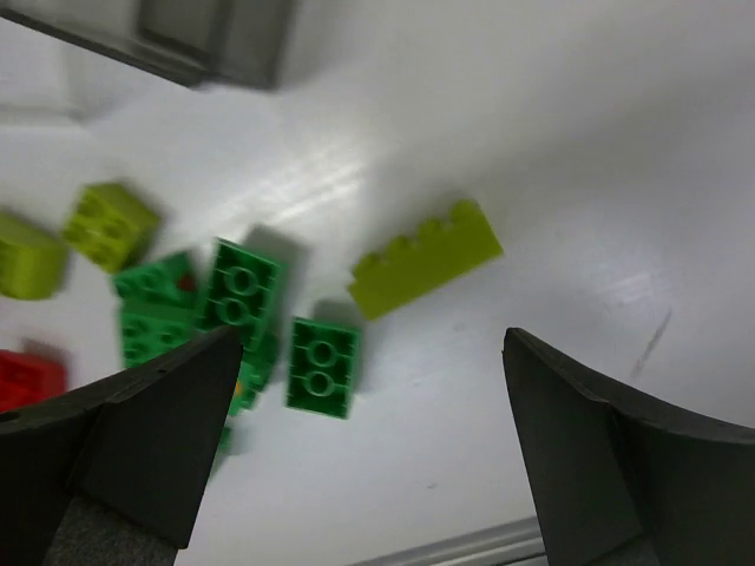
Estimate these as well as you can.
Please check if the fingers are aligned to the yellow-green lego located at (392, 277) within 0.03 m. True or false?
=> true
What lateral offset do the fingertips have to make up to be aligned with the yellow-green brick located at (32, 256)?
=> left by 0.17 m
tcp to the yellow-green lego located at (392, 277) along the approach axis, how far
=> 0.04 m
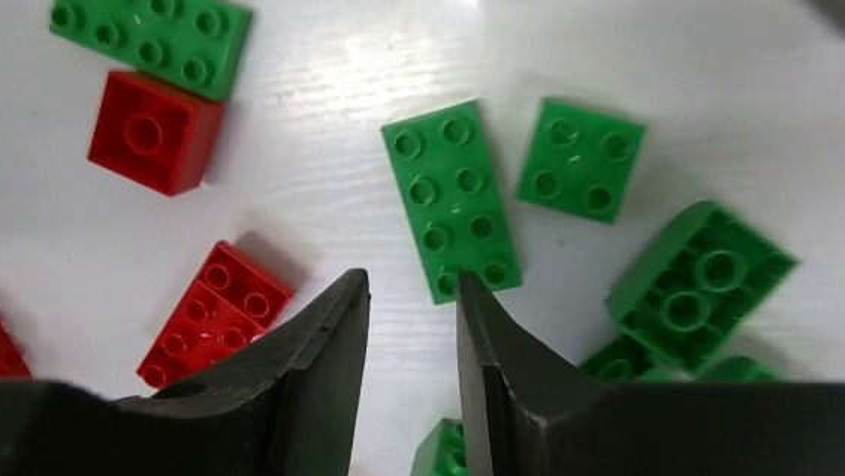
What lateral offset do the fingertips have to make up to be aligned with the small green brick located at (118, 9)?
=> left by 0.10 m
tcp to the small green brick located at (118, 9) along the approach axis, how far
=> 0.09 m
